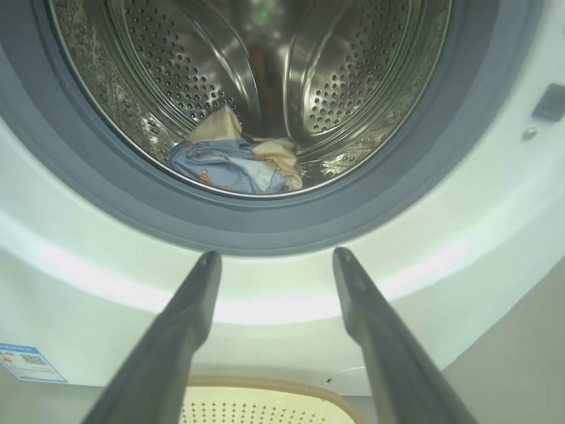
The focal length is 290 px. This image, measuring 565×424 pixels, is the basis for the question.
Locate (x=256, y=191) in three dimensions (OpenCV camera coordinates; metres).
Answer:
(-0.030, -0.024, 0.347)

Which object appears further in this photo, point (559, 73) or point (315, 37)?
point (315, 37)

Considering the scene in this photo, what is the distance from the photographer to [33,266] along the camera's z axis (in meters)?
0.237

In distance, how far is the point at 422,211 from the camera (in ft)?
0.773

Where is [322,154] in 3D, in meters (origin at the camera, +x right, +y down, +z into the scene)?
(0.079, -0.112, 0.572)

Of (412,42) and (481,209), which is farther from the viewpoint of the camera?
(412,42)

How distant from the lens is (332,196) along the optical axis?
0.878 ft

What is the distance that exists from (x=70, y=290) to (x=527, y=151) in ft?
1.286

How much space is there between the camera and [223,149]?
1.198 feet

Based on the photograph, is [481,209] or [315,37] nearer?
[481,209]

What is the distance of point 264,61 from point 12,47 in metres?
0.383

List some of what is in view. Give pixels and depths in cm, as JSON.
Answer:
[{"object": "washing machine", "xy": [272, 283], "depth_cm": 28.2}, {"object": "clothes", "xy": [235, 162], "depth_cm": 34.9}]

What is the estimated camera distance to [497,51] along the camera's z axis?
6.49 inches

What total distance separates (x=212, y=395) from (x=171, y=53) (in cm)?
52.8

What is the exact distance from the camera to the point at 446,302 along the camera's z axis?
27.9 cm

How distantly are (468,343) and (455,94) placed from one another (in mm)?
296

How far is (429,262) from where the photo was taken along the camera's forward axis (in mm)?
257

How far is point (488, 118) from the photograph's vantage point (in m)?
0.189
